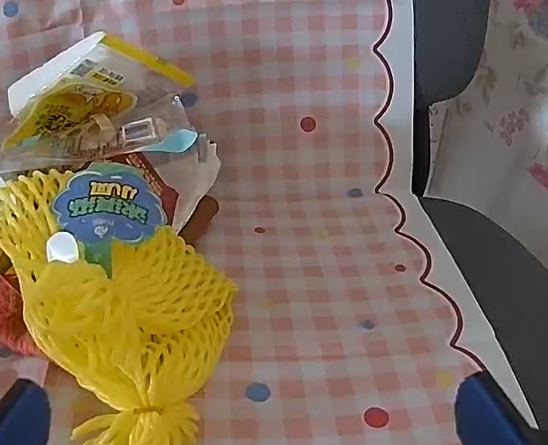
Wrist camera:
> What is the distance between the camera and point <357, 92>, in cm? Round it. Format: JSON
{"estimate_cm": 47}
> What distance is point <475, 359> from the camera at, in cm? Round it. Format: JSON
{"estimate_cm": 31}
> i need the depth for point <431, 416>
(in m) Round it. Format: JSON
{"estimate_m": 0.28}
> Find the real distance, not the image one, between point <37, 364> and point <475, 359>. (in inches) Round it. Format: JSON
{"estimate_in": 11}
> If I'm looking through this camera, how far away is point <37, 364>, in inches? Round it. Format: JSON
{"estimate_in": 11}
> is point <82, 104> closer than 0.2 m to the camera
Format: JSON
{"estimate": false}
